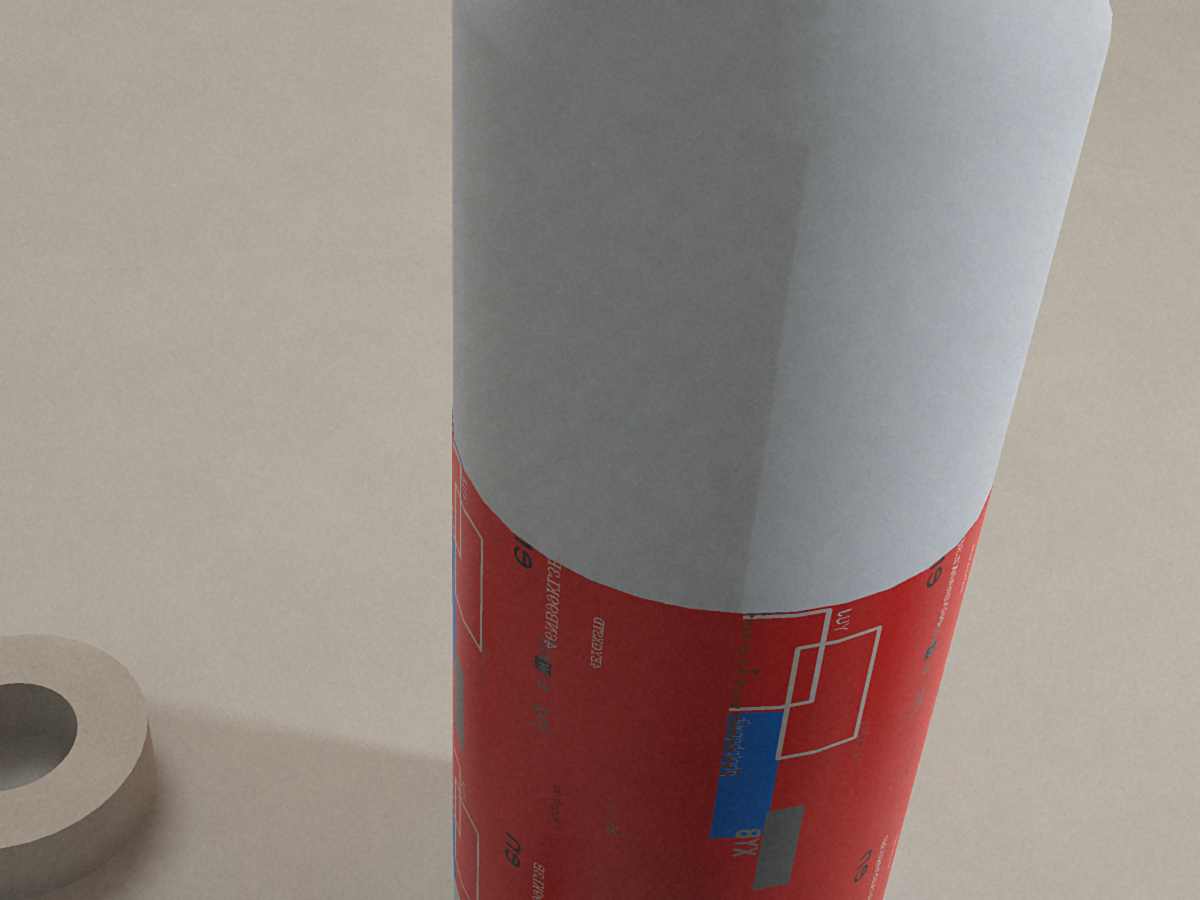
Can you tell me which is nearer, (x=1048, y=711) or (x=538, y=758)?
(x=538, y=758)

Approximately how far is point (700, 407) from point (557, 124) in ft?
0.137

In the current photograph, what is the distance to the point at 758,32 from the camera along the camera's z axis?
0.200 m

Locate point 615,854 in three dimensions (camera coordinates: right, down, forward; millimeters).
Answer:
(3, 67, 294)

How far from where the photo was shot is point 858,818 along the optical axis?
29.9 cm

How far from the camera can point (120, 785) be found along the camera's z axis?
1.287 ft

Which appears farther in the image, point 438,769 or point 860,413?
point 438,769

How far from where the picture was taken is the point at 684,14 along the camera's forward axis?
0.663 ft

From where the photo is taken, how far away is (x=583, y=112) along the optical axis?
0.210 m

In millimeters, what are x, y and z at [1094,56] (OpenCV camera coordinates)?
(62, -49, 220)

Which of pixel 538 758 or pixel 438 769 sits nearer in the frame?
pixel 538 758

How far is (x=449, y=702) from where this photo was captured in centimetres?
44.1

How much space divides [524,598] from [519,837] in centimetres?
5.9

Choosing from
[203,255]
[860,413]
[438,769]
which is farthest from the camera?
[203,255]

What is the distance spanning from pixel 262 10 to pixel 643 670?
51.7 centimetres

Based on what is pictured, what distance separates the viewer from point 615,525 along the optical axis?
0.813 feet

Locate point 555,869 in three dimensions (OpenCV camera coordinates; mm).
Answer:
(-8, 73, 305)

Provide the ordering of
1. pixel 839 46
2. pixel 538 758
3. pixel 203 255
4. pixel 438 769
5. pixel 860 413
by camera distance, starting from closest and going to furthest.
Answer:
pixel 839 46
pixel 860 413
pixel 538 758
pixel 438 769
pixel 203 255

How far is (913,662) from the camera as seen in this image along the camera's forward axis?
27.8 centimetres

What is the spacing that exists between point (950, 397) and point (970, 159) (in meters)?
0.039

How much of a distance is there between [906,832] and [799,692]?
0.166 m

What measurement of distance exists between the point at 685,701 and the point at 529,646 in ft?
0.087

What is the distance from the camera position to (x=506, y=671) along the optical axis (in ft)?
0.932
